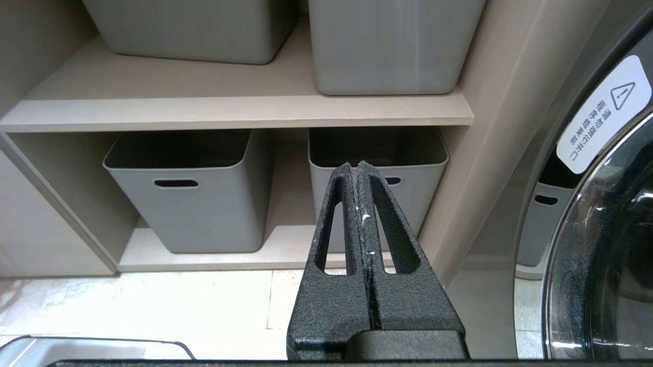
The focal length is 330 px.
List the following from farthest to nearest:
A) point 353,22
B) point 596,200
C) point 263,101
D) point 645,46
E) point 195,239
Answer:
point 195,239 > point 263,101 > point 353,22 > point 596,200 > point 645,46

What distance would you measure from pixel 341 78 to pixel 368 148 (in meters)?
0.403

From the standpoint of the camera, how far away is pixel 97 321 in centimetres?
72.8

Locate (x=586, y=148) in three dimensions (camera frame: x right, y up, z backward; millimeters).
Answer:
(235, 31, -290)

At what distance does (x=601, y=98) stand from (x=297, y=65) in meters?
0.477

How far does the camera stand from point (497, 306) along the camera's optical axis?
469 millimetres

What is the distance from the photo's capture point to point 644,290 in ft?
0.941

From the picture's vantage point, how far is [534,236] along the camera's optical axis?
0.366 meters

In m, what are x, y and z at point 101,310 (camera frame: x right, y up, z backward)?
(-0.507, -0.289, -0.747)

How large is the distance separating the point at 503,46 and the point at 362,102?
0.210 metres

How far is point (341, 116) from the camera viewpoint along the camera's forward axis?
51.2 cm

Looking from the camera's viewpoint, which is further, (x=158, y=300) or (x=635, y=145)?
(x=158, y=300)

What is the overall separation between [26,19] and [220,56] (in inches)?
12.22

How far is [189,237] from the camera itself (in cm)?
75.3

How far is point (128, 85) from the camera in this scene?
0.571 m

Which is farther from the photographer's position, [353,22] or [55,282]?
[55,282]

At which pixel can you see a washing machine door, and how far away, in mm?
[602,230], 294 mm

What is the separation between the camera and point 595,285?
0.311 m
